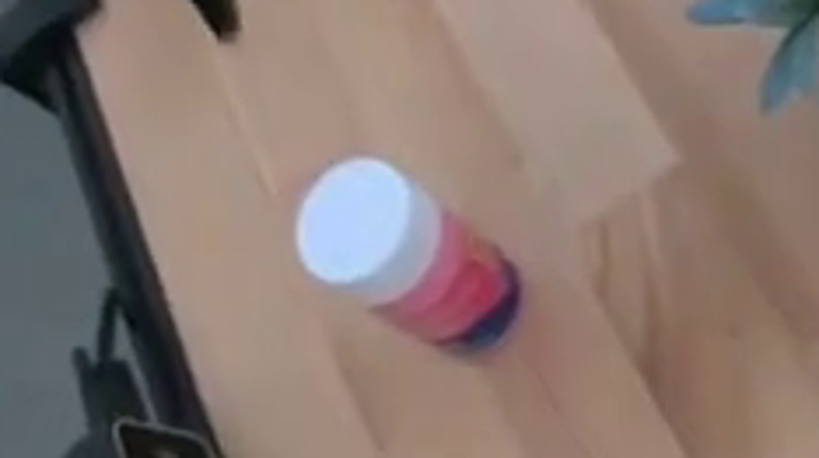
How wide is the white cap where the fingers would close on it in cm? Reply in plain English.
The breadth of the white cap is about 4.2 centimetres.
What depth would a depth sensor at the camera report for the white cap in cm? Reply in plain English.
From the viewpoint of this photo, the white cap is 31.8 centimetres away.
